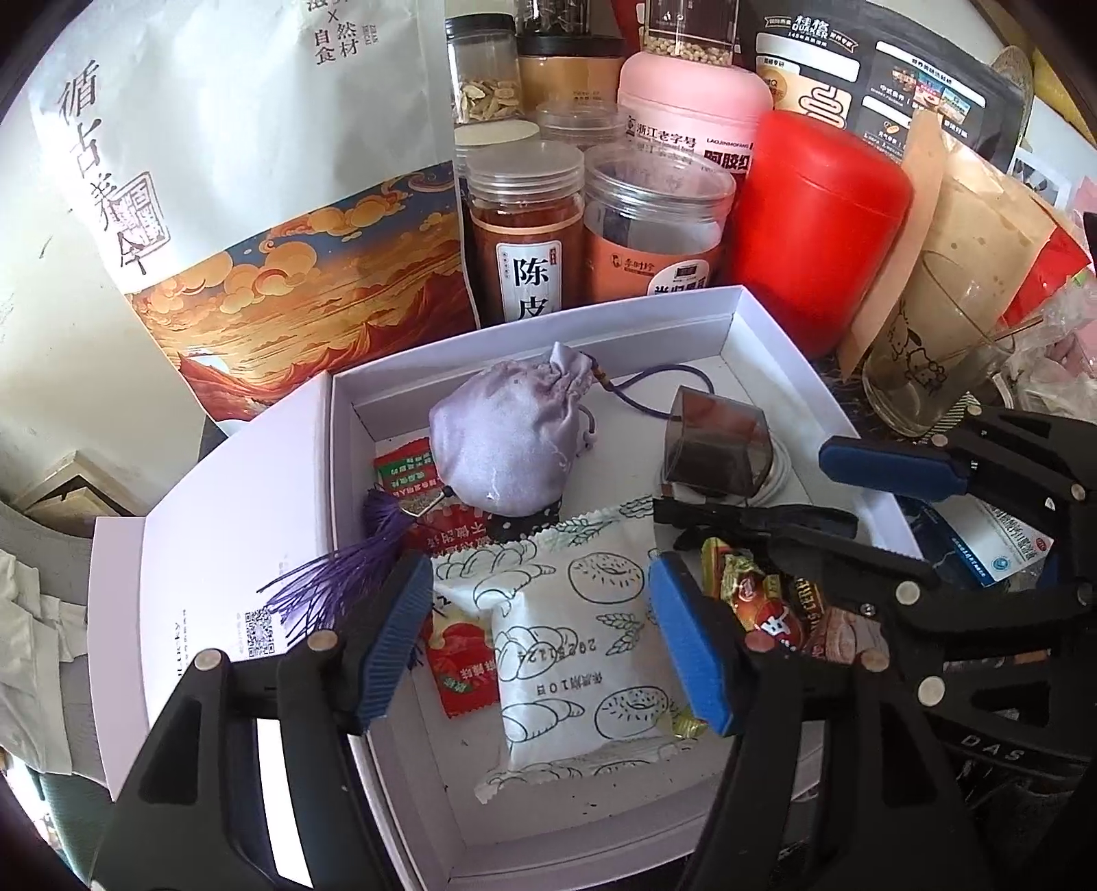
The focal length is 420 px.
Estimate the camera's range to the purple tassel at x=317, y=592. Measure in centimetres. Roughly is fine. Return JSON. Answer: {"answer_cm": 12}
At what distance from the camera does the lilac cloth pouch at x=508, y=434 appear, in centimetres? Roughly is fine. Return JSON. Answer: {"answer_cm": 16}
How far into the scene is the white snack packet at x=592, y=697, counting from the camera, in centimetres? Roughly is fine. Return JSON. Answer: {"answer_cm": 12}
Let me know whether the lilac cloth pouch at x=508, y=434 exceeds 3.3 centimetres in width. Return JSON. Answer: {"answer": true}
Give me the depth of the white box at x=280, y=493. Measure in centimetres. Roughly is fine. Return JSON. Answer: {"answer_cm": 15}
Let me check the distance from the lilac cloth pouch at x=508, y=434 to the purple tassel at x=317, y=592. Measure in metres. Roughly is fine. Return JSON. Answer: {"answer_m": 0.09}
